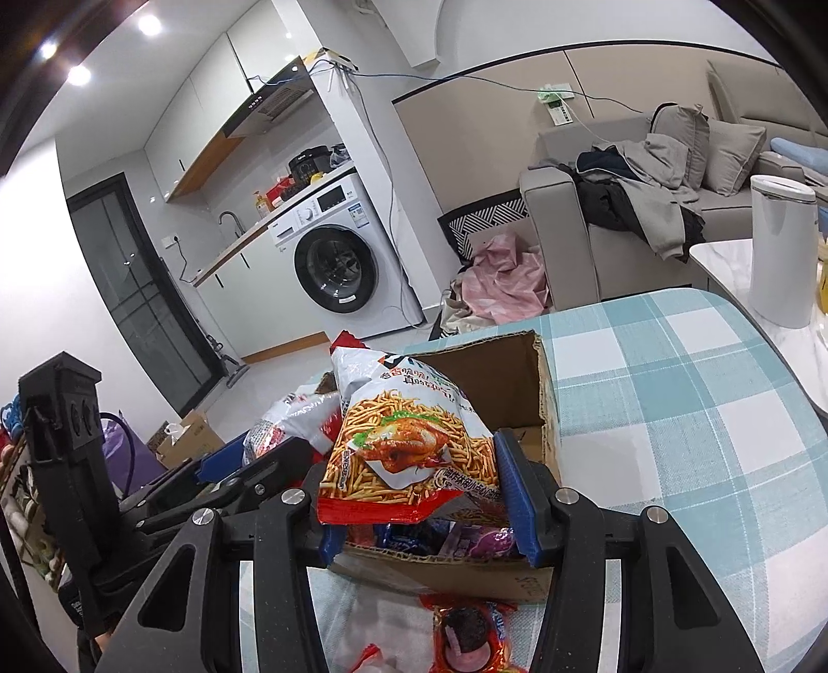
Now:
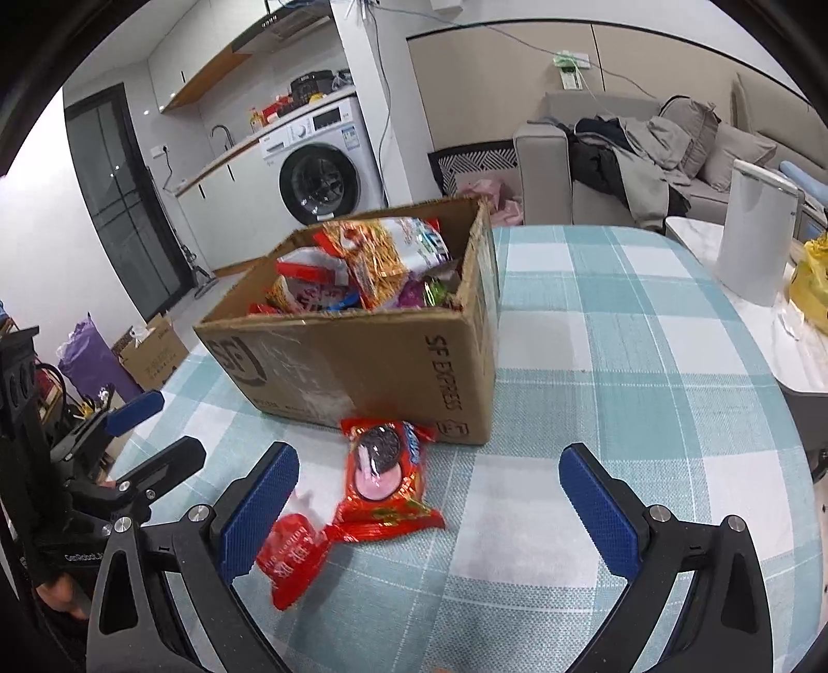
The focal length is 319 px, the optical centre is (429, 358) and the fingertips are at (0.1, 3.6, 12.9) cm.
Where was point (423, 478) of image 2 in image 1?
[509, 642]
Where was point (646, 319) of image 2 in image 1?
[707, 415]
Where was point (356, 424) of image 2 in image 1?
[437, 603]
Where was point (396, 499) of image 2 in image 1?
[488, 670]
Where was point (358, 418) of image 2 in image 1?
[437, 594]
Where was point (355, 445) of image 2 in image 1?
[441, 624]
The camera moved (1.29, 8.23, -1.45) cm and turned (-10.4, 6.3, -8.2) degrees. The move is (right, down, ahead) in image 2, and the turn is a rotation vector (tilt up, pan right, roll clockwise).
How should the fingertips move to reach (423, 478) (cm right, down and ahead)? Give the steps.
In image 1: (509, 642)
Lens distortion: too large to triangulate
Depth by eye ≈ 18.2 cm
Right of the camera ≈ -0.3 cm
Down from the camera ≈ 7.2 cm
From the fingertips = (right, down, depth) - fingertips = (-0.3, 7.2, 18.2) - (0.1, 3.6, 12.9) = (-0.4, 3.6, 5.3) cm
Between the fingers? no
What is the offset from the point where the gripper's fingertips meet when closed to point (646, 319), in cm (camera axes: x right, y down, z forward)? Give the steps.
In image 1: (707, 415)
Lens distortion: too large to triangulate
Depth by eye ≈ 24.9 cm
Right of the camera ≈ 20.6 cm
Down from the camera ≈ -3.7 cm
From the fingertips = (right, down, depth) - fingertips = (20.6, -3.7, 24.9) - (0.1, 3.6, 12.9) = (20.5, -7.3, 12.0) cm
Between the fingers? no
